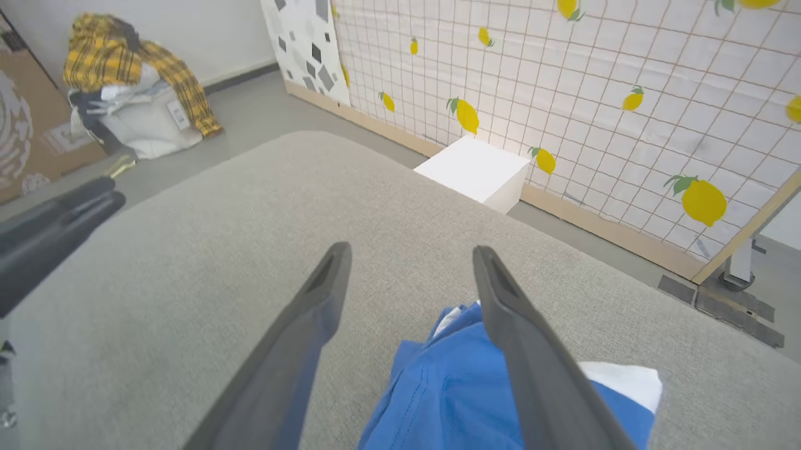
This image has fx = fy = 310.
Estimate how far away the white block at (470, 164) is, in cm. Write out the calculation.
True size: about 24.8 cm
Opposite edges: (442, 151), (521, 189)
Size in pixels = sqrt((521 - 442)^2 + (189 - 151)^2) = 88 px
Depth = focal length * true size / size in pixels = 310 * 24.8 / 88 = 87.4 cm
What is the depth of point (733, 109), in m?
0.502
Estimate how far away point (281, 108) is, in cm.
154.7
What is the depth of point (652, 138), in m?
0.614
